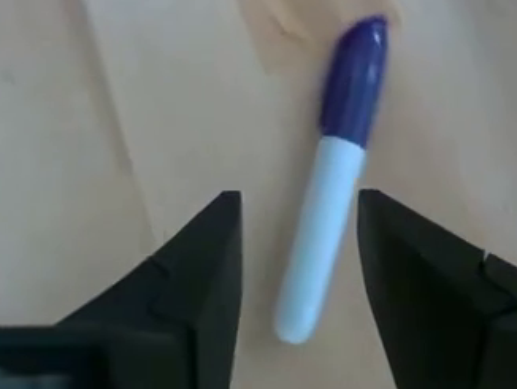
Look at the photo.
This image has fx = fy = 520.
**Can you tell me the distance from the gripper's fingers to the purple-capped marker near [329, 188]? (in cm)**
2.6

